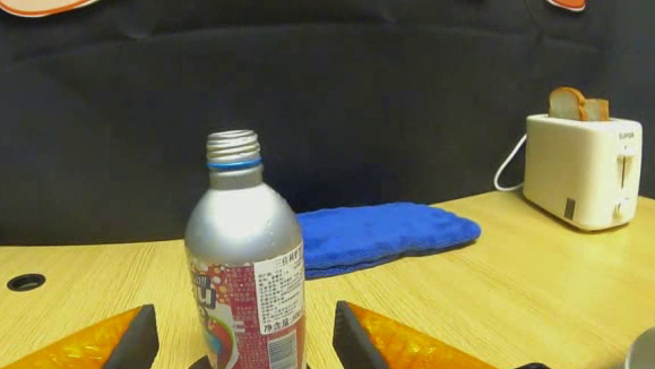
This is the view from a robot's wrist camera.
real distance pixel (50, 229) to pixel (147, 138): 22.5cm.
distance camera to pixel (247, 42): 39.9cm.
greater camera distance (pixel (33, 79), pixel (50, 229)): Pixel (50, 229).
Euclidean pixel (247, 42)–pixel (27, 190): 38.3cm.
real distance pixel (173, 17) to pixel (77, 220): 34.2cm.
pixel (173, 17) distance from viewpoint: 36.1cm.
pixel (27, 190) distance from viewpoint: 37.5cm.
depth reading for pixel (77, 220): 41.6cm.
